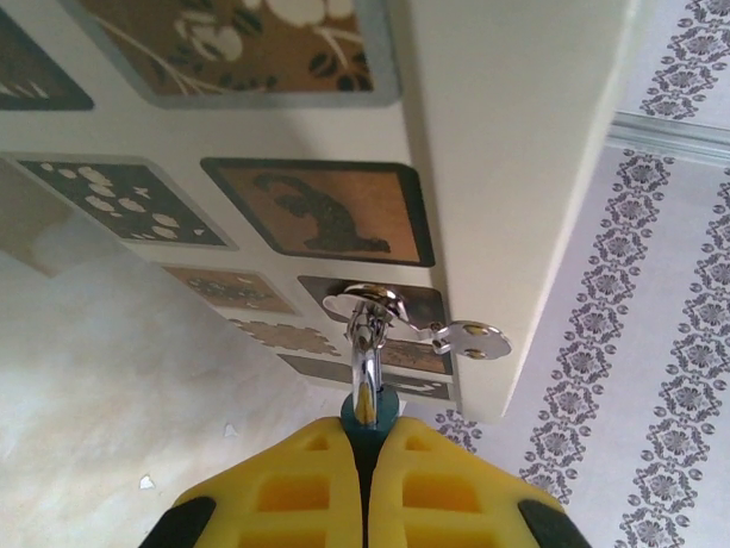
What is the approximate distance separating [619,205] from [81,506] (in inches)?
29.44

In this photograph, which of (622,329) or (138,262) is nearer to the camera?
(138,262)

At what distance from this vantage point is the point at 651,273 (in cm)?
66.7

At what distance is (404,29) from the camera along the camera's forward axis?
38 mm

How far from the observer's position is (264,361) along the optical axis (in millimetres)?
247

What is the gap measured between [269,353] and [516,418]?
1.708 ft

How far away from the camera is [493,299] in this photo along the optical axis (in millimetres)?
76

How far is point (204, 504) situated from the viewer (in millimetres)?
62

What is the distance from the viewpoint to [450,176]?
52mm

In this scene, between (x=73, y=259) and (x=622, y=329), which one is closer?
(x=73, y=259)

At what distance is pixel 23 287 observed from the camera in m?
0.119

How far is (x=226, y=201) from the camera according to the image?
2.76 inches

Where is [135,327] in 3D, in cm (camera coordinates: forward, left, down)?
(15.8, 7.8, 1.8)

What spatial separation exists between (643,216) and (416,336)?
0.718m

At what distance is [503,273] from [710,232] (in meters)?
0.757

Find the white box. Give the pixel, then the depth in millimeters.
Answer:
[500, 131], 45 millimeters

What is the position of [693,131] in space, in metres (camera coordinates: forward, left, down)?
(0.673, -0.474, -0.205)

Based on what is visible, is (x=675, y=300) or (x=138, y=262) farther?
(x=675, y=300)
